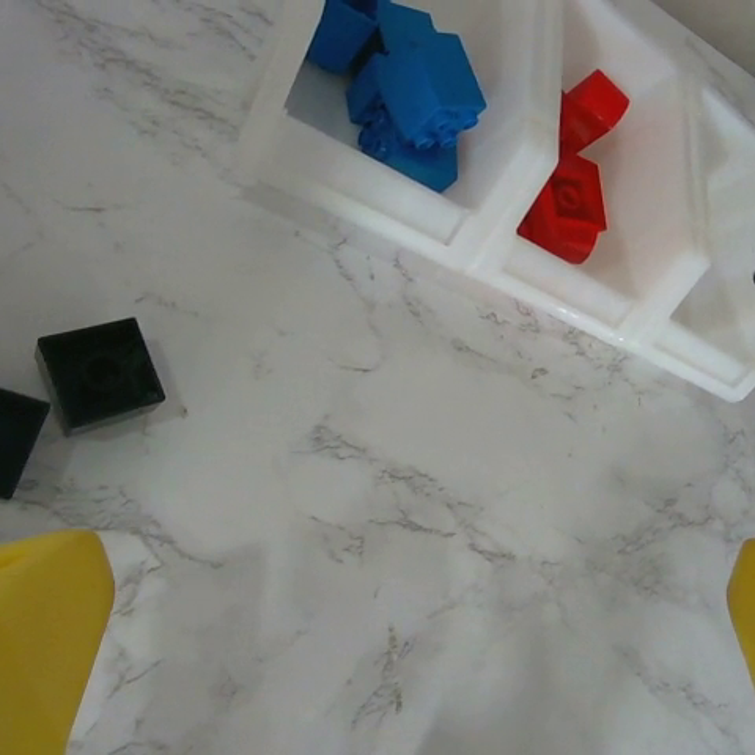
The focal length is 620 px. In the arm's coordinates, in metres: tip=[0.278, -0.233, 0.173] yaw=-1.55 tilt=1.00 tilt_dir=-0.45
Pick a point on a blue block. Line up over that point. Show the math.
Blue block: pixel (431, 165)
Where the gripper would land: (159, 573)
Offset right in the image ≈ 0.091 m
Offset up in the image ≈ 0.193 m
Image right, in the arm's axes = (cos(yaw), sin(yaw)) = (cos(-1.55), sin(-1.55)) = (0.021, -1.000)
Image up, in the arm's axes = (-sin(yaw), cos(yaw)) = (1.000, 0.021)
Move = offset right × image right + offset up × image up = 0.091 × (0.021, -1.000) + 0.193 × (1.000, 0.021) = (0.195, -0.087) m
New position = tip + move = (0.278, -0.233) + (0.195, -0.087) = (0.473, -0.320) m
Distance to move = √(0.195² + (-0.087)²) = 0.214 m
Lined up to begin with (within 0.02 m)? 0.214 ≥ 0.02, so no
